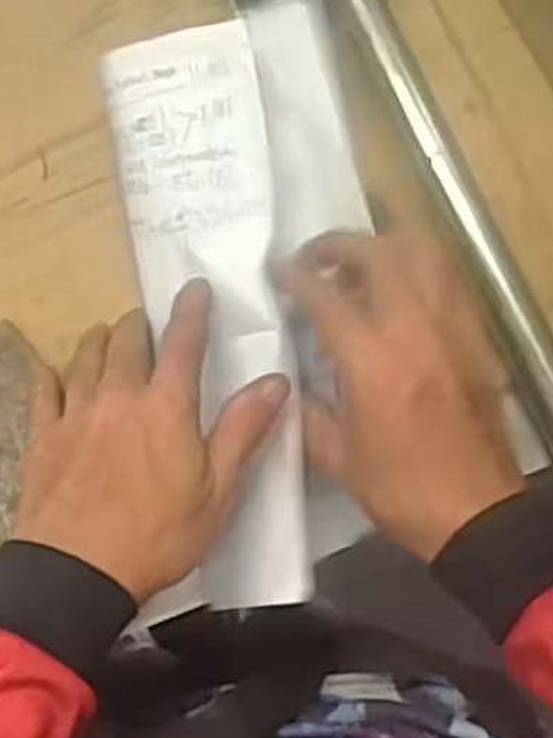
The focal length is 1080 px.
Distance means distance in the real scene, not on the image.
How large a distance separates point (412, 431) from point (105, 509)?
0.440ft

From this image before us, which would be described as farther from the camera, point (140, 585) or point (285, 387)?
point (285, 387)

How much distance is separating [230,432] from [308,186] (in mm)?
139

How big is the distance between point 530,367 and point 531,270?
62mm

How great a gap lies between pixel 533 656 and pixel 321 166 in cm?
25.0

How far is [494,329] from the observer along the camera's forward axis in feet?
1.83

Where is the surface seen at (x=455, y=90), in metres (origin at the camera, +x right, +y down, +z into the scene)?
(0.089, -0.140, 0.584)

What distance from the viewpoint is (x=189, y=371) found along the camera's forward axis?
1.565 feet

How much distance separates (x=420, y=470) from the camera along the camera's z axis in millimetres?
459

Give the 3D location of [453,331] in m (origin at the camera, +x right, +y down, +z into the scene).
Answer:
(0.089, -0.018, 0.566)

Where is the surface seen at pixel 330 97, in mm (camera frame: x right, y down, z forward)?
(24, -127, 534)

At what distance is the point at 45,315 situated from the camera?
1.836 ft

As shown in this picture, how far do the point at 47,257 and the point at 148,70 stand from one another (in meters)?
0.11

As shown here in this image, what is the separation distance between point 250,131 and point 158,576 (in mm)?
222

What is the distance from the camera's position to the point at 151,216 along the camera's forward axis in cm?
52.5

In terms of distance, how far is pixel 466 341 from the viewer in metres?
0.56

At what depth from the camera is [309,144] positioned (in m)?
0.54

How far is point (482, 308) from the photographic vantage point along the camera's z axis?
0.56 meters

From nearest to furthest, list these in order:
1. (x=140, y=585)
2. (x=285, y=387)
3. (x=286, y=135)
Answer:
(x=140, y=585) < (x=285, y=387) < (x=286, y=135)

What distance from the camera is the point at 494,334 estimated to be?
0.56 metres

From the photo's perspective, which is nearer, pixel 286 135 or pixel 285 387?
pixel 285 387

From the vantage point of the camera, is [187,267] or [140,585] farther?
[187,267]

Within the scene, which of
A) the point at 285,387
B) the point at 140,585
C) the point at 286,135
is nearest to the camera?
the point at 140,585
